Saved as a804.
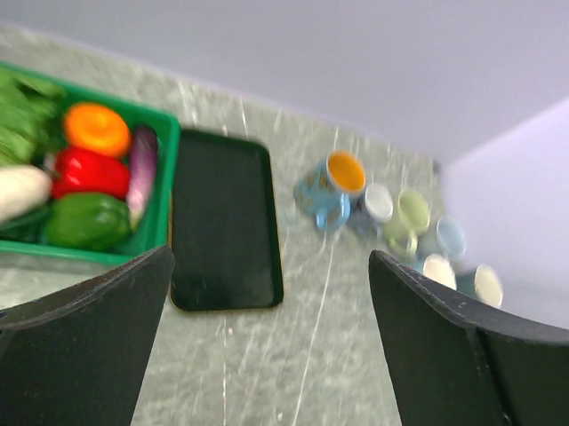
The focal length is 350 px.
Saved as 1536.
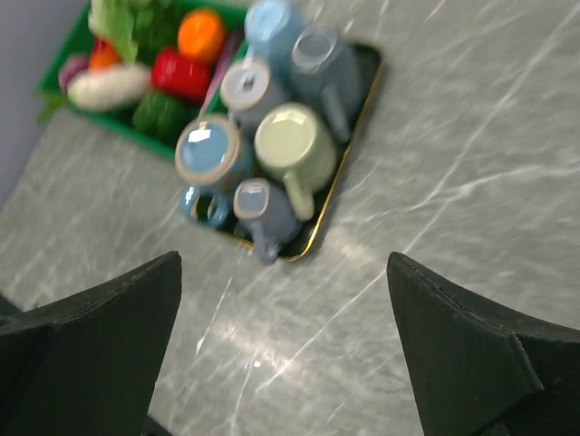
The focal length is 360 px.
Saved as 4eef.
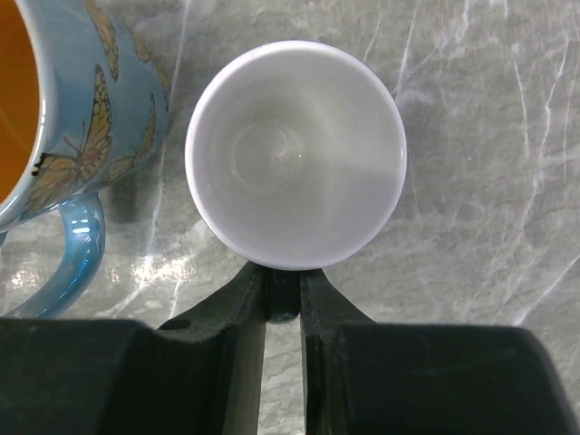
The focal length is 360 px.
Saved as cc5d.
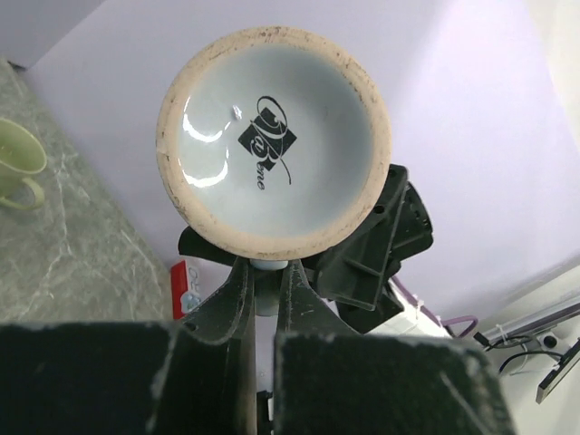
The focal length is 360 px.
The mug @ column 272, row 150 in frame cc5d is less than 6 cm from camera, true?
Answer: No
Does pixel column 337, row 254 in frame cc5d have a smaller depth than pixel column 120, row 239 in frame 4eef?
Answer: No
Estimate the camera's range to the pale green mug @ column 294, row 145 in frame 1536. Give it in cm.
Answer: 40 cm
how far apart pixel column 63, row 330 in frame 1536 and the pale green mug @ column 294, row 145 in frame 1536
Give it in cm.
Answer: 34 cm
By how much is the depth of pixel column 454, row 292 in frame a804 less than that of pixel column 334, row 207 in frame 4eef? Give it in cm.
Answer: 3 cm
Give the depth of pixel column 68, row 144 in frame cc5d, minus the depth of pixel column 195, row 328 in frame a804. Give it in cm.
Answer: 21 cm
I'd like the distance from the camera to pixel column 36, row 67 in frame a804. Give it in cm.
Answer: 53 cm
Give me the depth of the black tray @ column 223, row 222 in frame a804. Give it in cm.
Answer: 58 cm
